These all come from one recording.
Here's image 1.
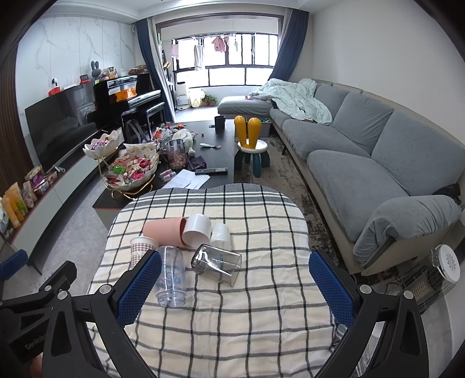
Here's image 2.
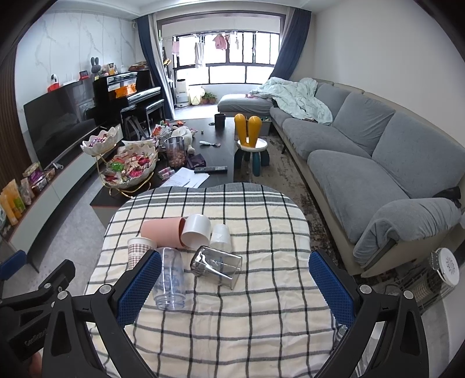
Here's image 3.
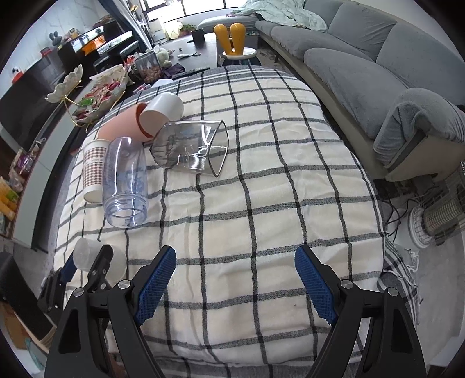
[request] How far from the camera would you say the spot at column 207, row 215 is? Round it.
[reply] Depth: 0.2 meters.
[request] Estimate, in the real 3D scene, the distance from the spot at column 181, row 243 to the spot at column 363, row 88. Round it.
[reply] Roughly 0.8 meters in a straight line.
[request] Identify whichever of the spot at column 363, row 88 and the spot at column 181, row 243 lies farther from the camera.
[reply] The spot at column 363, row 88 is farther.
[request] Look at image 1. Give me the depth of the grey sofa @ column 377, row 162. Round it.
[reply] I'd say 1.0 meters.
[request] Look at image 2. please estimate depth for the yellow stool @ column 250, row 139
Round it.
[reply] Roughly 1.4 meters.
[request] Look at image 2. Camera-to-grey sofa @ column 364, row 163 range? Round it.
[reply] The camera is 1.0 meters from the grey sofa @ column 364, row 163.
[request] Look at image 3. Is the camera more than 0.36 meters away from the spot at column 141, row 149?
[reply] No.
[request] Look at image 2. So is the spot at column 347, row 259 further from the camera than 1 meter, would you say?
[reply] No.
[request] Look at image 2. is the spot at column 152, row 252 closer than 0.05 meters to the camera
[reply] No.
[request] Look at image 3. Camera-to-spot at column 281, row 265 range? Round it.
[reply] Estimated at 0.2 meters.
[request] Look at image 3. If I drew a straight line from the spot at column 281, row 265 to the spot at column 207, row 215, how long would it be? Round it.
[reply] ~0.1 meters
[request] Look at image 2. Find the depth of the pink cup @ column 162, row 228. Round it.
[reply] Estimated at 0.4 meters.
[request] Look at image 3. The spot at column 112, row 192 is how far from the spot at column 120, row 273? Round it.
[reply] Roughly 0.1 meters.
